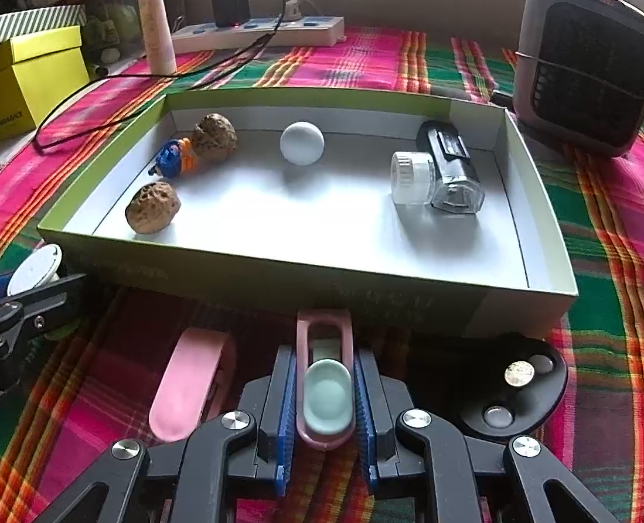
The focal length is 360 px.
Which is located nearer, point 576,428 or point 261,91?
point 576,428

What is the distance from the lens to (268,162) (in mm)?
217

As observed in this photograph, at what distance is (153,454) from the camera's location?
6.9 cm

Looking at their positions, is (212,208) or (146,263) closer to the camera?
(146,263)

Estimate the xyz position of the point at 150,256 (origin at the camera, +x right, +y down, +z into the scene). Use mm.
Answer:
(-68, -2, 133)

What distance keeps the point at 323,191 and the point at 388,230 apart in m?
0.044

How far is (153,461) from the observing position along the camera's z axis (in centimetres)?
6.6

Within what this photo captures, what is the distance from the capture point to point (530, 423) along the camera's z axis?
92 millimetres

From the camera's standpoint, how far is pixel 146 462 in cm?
6.4

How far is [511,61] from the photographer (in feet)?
1.225

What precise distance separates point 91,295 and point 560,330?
209 millimetres

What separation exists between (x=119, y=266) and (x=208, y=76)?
28.4cm

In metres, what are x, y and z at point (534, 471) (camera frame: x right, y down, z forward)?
(0.045, 0.044, 0.057)

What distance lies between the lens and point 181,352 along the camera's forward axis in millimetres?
116

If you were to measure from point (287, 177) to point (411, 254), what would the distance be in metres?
0.087

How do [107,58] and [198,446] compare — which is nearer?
[198,446]

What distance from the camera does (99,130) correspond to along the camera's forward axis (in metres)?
0.281
